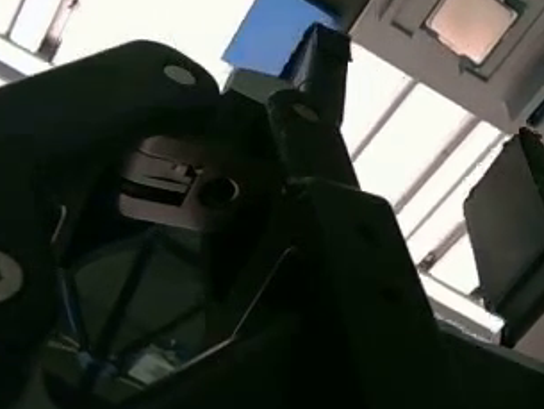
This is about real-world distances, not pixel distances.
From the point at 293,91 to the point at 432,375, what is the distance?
0.06 metres

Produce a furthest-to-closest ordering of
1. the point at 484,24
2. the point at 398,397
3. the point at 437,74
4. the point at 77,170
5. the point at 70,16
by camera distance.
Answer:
the point at 70,16, the point at 437,74, the point at 484,24, the point at 77,170, the point at 398,397

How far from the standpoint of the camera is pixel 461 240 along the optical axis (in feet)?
1.33

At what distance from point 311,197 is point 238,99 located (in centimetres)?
3.3

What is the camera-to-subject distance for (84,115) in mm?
97

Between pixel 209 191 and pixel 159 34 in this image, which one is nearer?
pixel 209 191

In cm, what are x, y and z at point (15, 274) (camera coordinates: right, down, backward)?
(-2.5, 0.7, -7.4)

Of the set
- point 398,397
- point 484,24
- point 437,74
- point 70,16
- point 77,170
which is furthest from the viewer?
point 70,16

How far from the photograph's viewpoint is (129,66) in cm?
10.8

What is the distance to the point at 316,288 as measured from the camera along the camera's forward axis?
0.09 metres

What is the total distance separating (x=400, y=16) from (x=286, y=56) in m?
0.15

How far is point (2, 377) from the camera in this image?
0.233 ft

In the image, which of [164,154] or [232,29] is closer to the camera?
[164,154]

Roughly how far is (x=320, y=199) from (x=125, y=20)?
0.29m

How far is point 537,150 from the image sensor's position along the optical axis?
0.483 feet

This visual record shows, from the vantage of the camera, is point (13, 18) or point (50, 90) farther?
point (13, 18)

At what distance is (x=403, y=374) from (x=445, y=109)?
301 millimetres

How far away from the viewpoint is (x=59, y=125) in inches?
3.68

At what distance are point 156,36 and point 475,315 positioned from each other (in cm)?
25.5

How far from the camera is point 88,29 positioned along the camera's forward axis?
14.32 inches

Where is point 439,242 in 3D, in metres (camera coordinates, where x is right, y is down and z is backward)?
(0.099, 0.022, -0.412)

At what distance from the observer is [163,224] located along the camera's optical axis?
111 mm

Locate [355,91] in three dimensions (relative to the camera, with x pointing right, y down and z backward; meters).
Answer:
(0.043, -0.058, -0.361)
